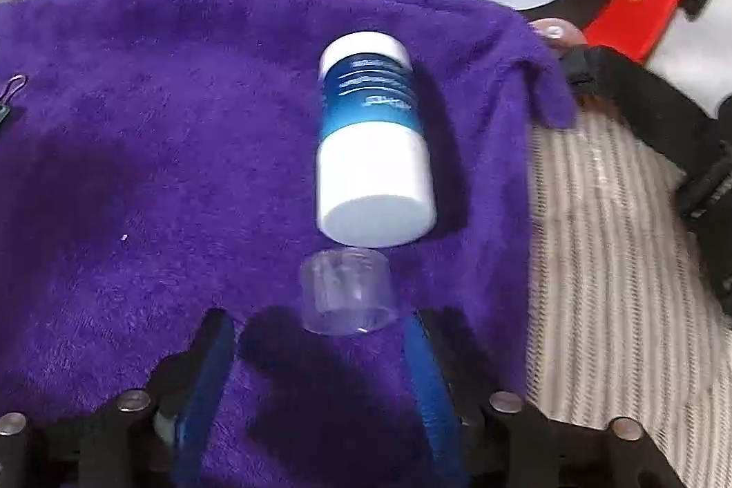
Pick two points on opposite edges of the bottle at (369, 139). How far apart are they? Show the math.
Actual size: about 3.4 cm
Edges: (318, 141), (425, 138)
Apparent size = sqrt((425 - 318)^2 + (141 - 138)^2) = 107 px
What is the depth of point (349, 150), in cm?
12.7
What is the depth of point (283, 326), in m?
0.132
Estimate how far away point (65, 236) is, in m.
0.151
